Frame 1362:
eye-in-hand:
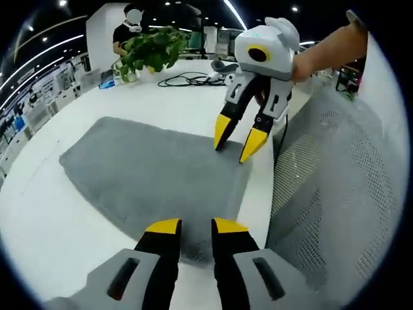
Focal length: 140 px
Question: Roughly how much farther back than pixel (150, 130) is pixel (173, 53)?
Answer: 19.6 cm.

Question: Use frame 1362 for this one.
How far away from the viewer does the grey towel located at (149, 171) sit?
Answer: 20.2 cm.

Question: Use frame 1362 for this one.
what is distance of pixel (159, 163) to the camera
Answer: 21.4 cm.

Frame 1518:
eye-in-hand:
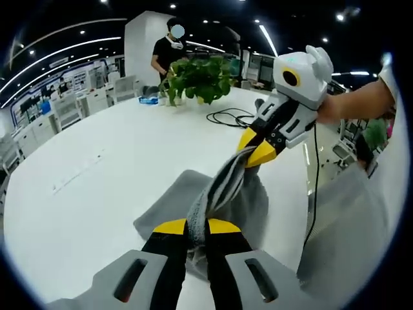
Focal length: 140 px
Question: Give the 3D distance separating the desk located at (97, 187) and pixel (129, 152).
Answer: 15.6 cm.

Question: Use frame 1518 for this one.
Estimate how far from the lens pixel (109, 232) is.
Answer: 18.9 cm.

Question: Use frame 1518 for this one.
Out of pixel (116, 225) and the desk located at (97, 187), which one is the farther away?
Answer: The desk located at (97, 187).

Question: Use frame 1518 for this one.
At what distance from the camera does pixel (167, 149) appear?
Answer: 41.0 cm.

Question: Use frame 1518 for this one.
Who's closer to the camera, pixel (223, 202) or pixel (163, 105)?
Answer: Pixel (223, 202).

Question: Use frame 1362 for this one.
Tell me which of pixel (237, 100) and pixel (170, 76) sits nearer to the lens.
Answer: Pixel (237, 100).

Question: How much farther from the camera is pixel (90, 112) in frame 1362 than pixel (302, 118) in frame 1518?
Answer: 23.7 cm.

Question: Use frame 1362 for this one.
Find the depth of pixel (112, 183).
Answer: 18.2 cm.

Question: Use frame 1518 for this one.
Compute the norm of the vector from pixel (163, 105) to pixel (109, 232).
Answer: 74.0 cm.

